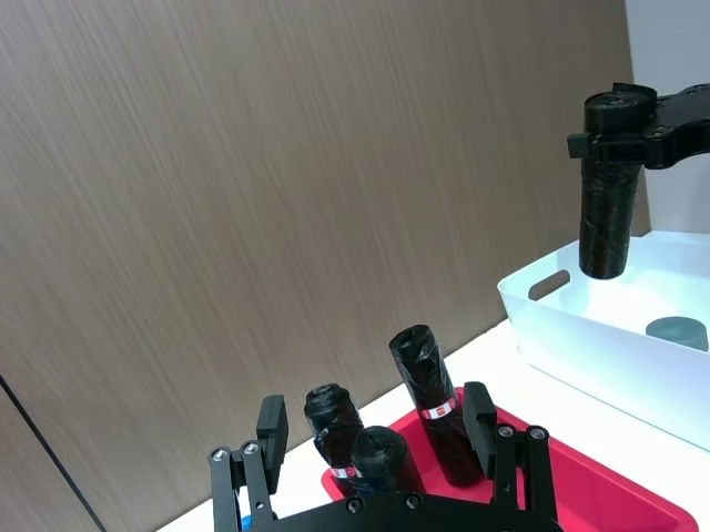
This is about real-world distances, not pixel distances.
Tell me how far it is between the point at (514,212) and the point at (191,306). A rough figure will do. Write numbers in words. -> Forty-nine centimetres
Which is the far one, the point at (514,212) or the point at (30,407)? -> The point at (514,212)
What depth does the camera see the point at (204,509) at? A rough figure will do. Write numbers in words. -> Fifty-two centimetres
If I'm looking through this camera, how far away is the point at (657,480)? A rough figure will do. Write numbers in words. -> Thirty-eight centimetres
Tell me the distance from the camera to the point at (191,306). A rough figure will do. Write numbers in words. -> Forty-nine centimetres
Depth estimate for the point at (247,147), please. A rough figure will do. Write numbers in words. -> Fifty centimetres
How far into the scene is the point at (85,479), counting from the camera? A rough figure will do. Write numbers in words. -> Forty-six centimetres
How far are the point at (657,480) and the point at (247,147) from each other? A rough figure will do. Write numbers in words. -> Fifty-two centimetres
